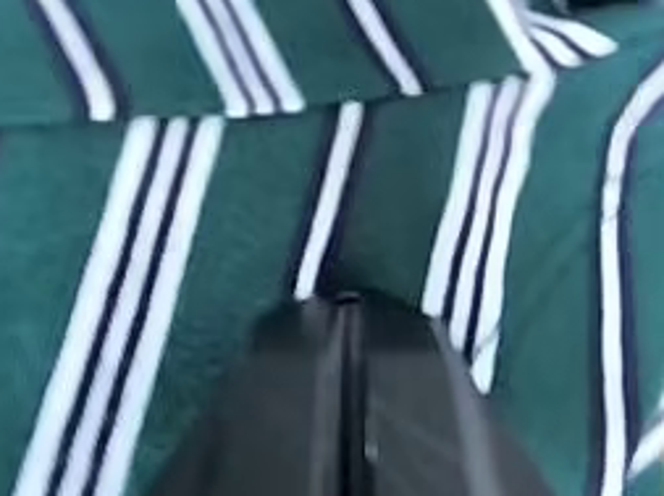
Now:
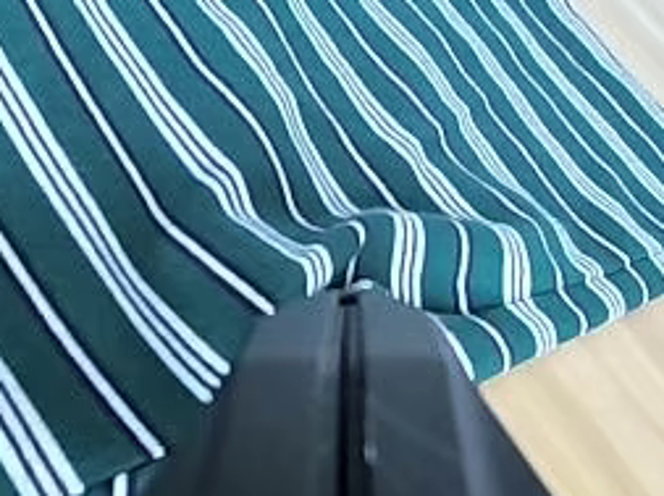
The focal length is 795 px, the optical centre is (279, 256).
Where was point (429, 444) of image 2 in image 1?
on the gripper
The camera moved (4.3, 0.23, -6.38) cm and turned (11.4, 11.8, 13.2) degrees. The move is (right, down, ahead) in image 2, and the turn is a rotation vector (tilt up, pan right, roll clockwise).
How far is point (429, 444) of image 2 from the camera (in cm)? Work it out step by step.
Same point in image 1: it moves with the camera, so can't triangulate
Depth by eye ≈ 6.8 cm
